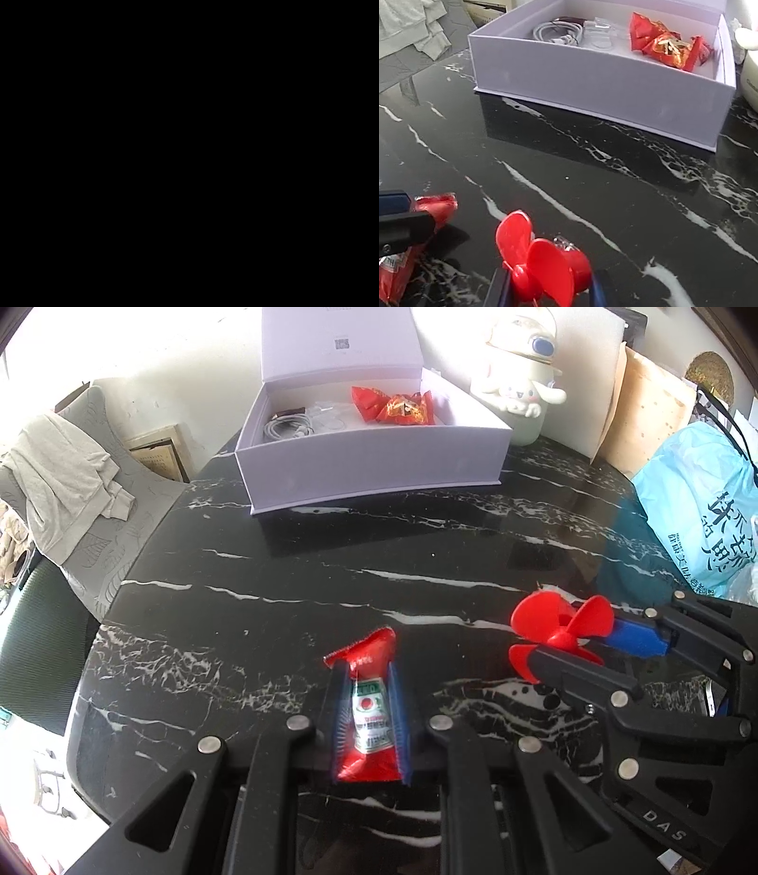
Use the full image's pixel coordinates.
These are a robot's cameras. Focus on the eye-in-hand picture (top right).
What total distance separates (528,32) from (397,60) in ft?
2.158

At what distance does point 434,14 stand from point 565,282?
98.2 cm

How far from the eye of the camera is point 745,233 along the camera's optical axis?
17.7 centimetres

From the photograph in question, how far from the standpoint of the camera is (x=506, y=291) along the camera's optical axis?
98 millimetres

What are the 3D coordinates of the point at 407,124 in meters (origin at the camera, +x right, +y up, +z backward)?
(-0.146, 0.030, -0.261)

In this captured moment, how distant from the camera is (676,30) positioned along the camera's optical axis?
0.388 metres

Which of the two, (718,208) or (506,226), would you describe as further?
(718,208)

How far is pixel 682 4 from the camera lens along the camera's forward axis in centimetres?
36.1

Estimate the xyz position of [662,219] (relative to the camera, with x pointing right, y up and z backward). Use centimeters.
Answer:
(5.9, -4.0, -18.6)

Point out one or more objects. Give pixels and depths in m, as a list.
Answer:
- small red fan propeller [539,268]: 0.099 m

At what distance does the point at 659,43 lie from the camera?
1.049 ft

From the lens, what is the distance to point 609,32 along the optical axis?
374 millimetres

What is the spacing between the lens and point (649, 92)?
227 millimetres

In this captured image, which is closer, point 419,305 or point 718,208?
point 419,305

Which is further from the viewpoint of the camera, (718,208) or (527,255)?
(718,208)

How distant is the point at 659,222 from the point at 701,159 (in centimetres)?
7.4

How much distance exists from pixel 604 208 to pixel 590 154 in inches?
1.96

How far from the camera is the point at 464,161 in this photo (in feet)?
0.733
